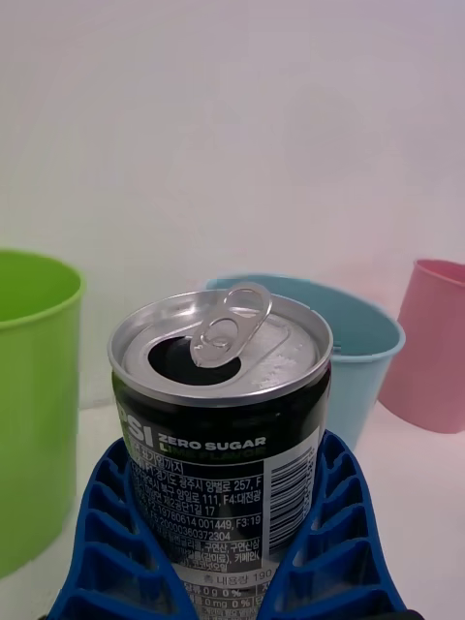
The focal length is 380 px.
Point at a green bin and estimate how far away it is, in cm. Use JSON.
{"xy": [34, 407], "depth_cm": 26.3}
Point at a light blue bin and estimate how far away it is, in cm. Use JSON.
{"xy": [374, 358], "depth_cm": 25.7}
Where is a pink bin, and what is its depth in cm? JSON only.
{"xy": [432, 349], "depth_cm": 52.6}
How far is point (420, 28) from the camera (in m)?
0.51
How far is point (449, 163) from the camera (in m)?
0.65
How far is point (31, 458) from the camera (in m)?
0.28
